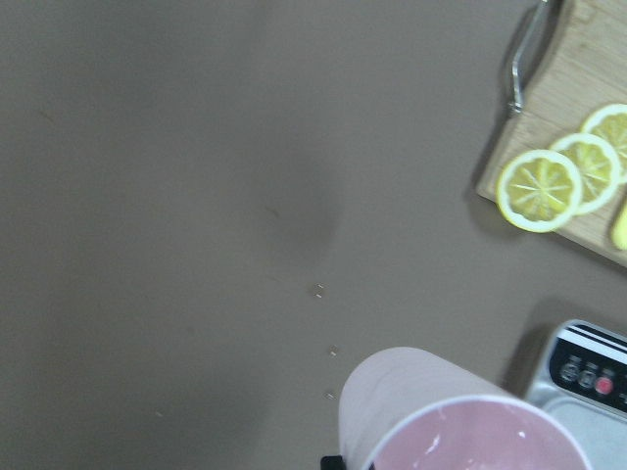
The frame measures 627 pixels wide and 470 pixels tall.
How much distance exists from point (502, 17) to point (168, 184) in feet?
0.888

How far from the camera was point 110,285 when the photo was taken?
1.039ft

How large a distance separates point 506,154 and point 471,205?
0.144ft

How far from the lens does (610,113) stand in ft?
1.080

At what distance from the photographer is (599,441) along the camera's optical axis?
32.7 cm

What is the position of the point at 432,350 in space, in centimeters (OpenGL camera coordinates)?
(9.0, -8.5, -34.5)

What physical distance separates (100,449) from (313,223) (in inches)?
8.64

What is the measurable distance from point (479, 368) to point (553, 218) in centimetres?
12.4

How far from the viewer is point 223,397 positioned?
1.080ft

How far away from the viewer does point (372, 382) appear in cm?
19.8

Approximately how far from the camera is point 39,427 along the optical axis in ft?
1.032

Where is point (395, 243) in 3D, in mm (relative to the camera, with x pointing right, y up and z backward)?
(60, -4, -339)

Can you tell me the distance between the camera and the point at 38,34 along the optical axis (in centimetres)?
30.4

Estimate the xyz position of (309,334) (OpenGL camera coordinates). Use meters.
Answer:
(-0.004, -0.071, -0.335)

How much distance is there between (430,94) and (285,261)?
0.532 ft

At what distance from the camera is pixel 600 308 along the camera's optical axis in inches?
14.16

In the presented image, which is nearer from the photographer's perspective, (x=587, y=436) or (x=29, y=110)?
(x=29, y=110)

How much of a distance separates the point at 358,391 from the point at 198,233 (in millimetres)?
174

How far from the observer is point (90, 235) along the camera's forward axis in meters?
0.314
